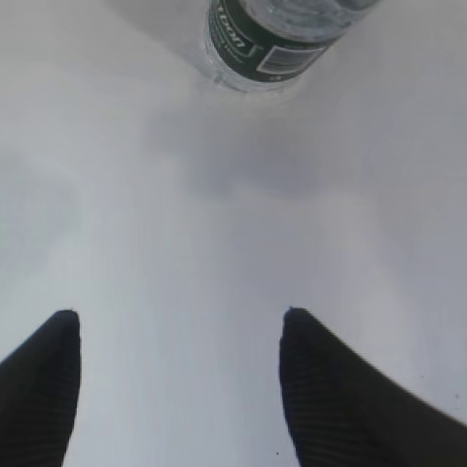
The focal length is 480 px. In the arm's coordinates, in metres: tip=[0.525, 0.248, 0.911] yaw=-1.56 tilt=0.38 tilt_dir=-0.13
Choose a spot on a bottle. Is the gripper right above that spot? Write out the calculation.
Bottle: pixel (262, 43)
Spot straight below the gripper: (163, 280)
Error right in the picture ≈ 0.035 m
Error up in the picture ≈ 0.101 m
Picture right, in the arm's axes = (cos(yaw), sin(yaw)) = (cos(-1.56), sin(-1.56)) = (0.011, -1.000)
Picture up, in the arm's axes = (-sin(yaw), cos(yaw)) = (1.000, 0.011)
Move = error right * picture right + error up * picture up = 0.035 * (0.011, -1.000) + 0.101 * (1.000, 0.011) = (0.101, -0.034) m
Target = tip + move = (0.525, 0.248) + (0.101, -0.034) = (0.626, 0.214) m
Length of the move = sqrt(0.101^2 + (-0.034)^2) = 0.107 m
Lined up (within 0.02 m)? 0.107 >= 0.02, so no
